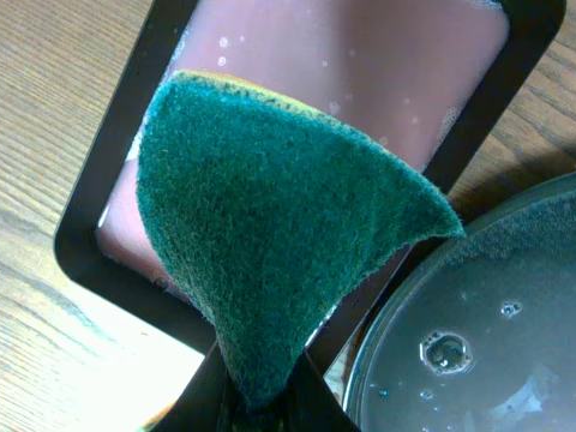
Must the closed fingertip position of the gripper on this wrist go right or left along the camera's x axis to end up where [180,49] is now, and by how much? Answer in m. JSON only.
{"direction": "left", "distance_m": 0.059}

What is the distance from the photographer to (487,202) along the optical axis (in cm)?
25.4

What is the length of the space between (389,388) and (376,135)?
0.573 feet

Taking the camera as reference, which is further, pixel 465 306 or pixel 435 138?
pixel 465 306

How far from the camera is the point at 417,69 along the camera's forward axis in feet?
0.776

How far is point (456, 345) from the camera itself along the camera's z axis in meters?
0.270

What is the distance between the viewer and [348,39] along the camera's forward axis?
23.5cm

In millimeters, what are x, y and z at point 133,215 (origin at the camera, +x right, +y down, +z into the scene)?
(-107, 0, 262)

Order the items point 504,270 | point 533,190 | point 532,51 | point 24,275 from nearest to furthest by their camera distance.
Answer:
point 532,51, point 533,190, point 504,270, point 24,275

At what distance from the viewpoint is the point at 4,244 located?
10.82 inches

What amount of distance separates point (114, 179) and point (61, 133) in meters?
0.051

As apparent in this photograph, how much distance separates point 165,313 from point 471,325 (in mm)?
203

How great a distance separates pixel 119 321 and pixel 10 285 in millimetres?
90

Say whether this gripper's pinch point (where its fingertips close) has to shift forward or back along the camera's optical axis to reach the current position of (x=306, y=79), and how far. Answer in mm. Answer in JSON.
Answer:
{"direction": "forward", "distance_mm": 146}

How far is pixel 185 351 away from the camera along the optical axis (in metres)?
0.285

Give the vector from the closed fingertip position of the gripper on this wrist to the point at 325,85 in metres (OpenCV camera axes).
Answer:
(0.031, -0.114, 0.146)

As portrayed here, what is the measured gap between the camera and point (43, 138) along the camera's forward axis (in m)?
0.258

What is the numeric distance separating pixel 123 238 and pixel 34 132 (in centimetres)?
9.6

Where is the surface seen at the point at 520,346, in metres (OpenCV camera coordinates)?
(0.153, 0.086, 0.268)

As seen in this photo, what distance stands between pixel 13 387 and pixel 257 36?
0.330 m

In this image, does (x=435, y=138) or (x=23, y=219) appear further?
(x=23, y=219)

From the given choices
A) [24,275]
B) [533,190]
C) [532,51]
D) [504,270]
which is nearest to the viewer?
[532,51]

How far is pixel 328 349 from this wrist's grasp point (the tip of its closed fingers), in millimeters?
170

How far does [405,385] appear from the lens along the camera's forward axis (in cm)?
27.7

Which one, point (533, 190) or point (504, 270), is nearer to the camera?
point (533, 190)

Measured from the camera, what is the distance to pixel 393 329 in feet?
0.882

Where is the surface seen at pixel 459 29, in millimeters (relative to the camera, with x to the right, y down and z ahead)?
(98, -107, 231)
